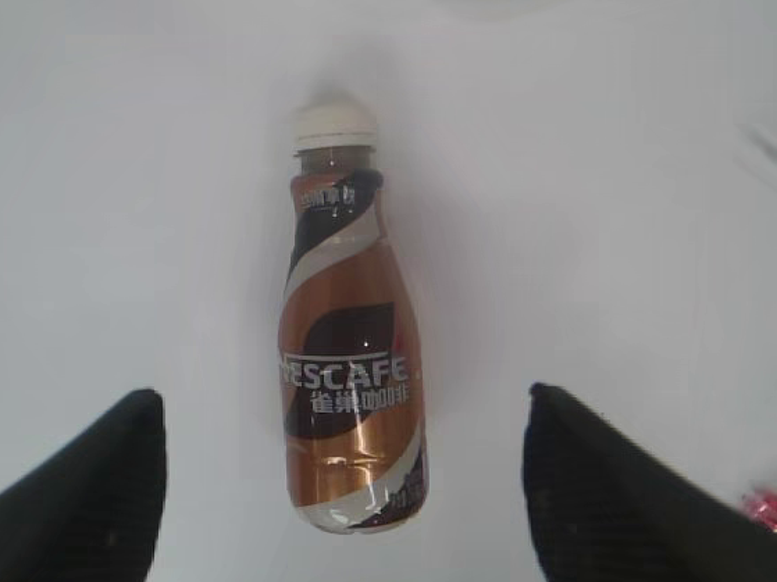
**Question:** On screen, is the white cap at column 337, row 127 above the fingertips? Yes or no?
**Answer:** Yes

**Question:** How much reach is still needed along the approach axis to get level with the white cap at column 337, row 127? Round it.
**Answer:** 16 cm

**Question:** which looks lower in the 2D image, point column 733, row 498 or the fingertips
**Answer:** Point column 733, row 498

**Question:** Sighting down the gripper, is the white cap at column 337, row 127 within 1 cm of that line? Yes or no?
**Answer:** No

